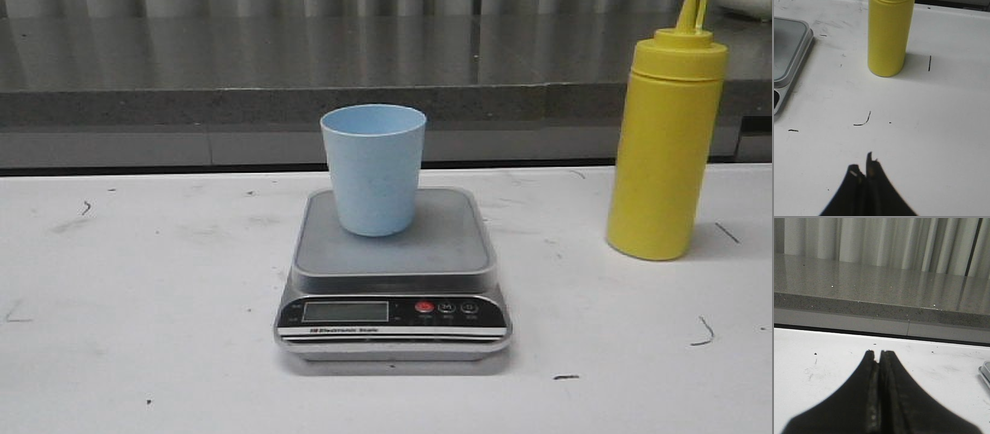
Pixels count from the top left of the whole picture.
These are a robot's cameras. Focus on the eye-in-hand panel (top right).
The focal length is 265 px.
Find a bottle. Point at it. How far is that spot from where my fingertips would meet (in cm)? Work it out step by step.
Where the fingertips would meet: at (866, 183), depth ≈ 11.7 cm
Bottle: at (890, 31), depth ≈ 37.3 cm
Ahead = object depth - fingertip depth = 37.3 - 11.7 = 25.6 cm
Right of the fingertips ≈ 3.9 cm
Down from the fingertips ≈ -14.3 cm
Straight-line distance = sqrt(ahead^2 + right^2 + down^2) = sqrt(25.6^2 + 3.9^2 + (-14.3)^2) = 29.6 cm
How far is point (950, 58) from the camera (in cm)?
48.2
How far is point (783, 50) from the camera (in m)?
0.443
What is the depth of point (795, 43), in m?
0.453
